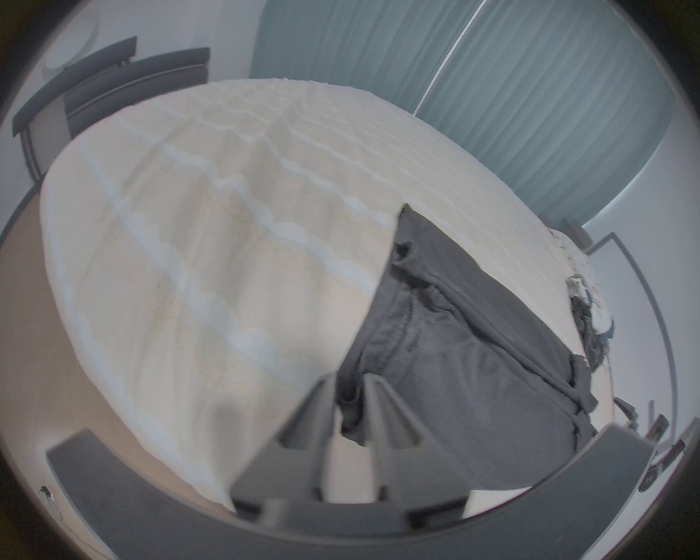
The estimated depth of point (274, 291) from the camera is 11 centimetres.
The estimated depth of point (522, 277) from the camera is 27 centimetres.
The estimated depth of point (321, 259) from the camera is 13 centimetres.
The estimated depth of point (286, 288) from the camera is 11 centimetres.
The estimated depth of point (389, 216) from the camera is 19 centimetres.
